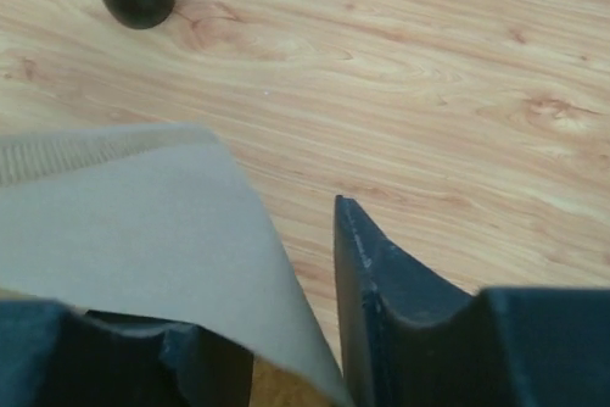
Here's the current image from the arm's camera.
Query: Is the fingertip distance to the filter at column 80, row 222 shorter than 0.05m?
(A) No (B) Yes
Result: (A) No
